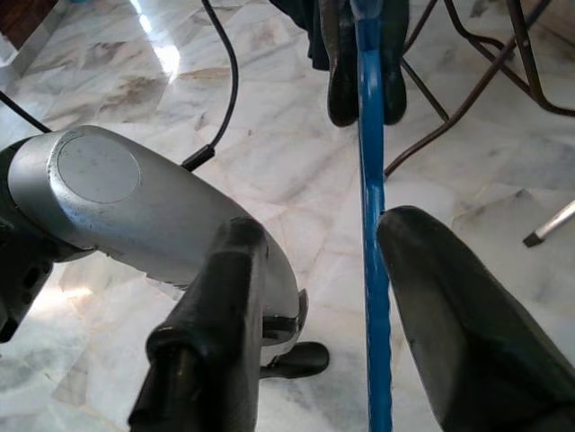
> Where along the depth axis is the surface at (284, 235), counting from the camera (cm)? Number only.
96.2
> I'm trying to figure out if the surface at (416, 193) or the surface at (122, 219) is closer to the camera. Which?
surface at (122, 219)
> Next: the surface at (61, 211) or the surface at (79, 283), which is closer to the camera?
surface at (61, 211)
> Depth of the surface at (155, 215) from the viewer (cm)? Number only.
24.3
> If I drew a straight line from the surface at (284, 235) to the surface at (61, 211), how long would it be (cm)? Number only.
75.5
> I'd like the distance from the camera to the surface at (255, 321). I need it in cm. Number only.
8.9
